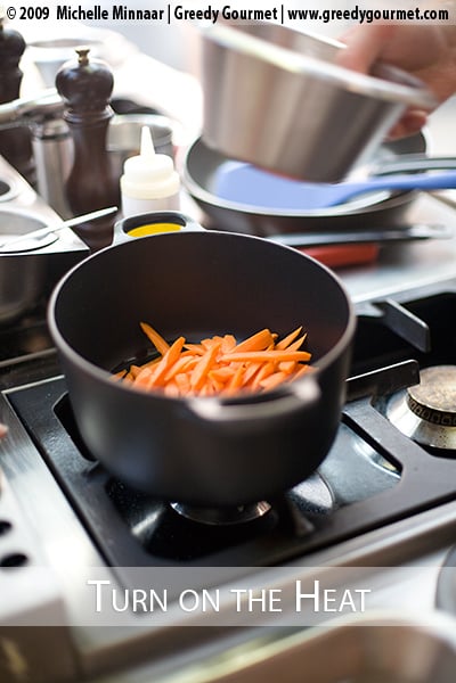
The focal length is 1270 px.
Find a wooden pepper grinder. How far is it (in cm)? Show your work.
Position in the image: (90, 143)
Endpoints: (83, 48), (97, 248)
Size in pixels = sqrt((97 - 83)^2 + (248 - 48)^2) = 200 px
True size ≈ 21.5 cm
Distance from the camera = focal length * true size / size in pixels = 1270 * 21.5 / 200 = 136.5 cm
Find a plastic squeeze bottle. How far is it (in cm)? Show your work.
Position in the image: (148, 180)
Endpoints: (147, 212), (149, 129)
Size in pixels = sqrt((149 - 147)^2 + (212 - 129)^2) = 83 px
True size ≈ 8.5 cm
Distance from the camera = focal length * true size / size in pixels = 1270 * 8.5 / 83 = 130.1 cm
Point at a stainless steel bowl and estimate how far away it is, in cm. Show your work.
Position in the image: (296, 100)
Endpoints: (203, 80), (431, 105)
Size in pixels = sqrt((431 - 203)^2 + (105 - 80)^2) = 229 px
True size ≈ 16.5 cm
Distance from the camera = focal length * true size / size in pixels = 1270 * 16.5 / 229 = 91.5 cm
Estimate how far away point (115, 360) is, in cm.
114.4
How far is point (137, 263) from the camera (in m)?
1.12
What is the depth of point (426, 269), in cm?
137.6
